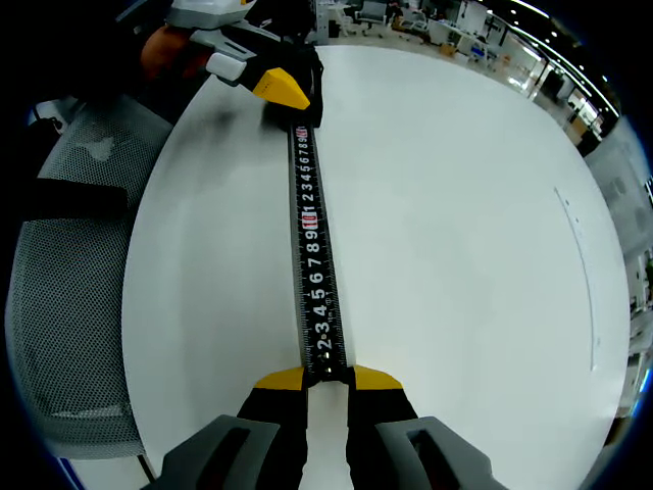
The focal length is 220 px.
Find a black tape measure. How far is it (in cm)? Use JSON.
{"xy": [316, 290], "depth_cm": 12.2}
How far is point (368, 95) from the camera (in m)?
0.214
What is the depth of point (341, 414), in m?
0.117
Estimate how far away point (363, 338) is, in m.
0.133
